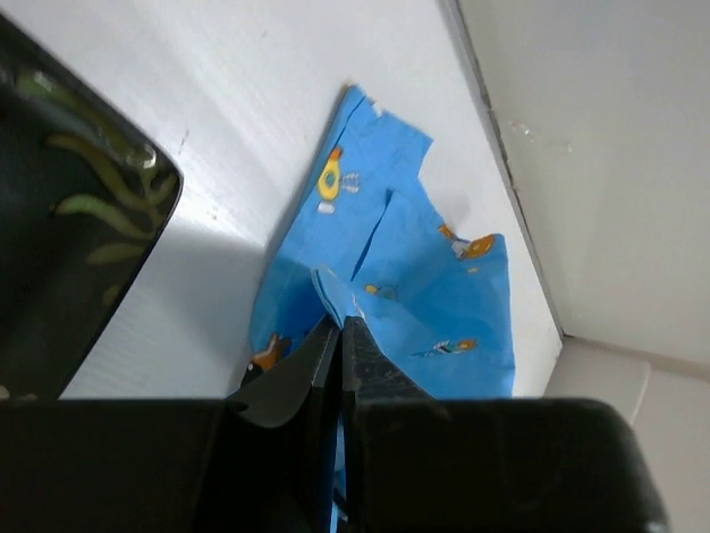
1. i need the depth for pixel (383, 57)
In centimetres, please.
33.3
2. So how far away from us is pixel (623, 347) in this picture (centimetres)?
83.9
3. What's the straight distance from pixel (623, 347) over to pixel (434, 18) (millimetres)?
743
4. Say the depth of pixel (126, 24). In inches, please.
8.0
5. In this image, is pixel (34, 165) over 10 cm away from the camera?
Yes.
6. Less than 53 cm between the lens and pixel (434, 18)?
Yes.
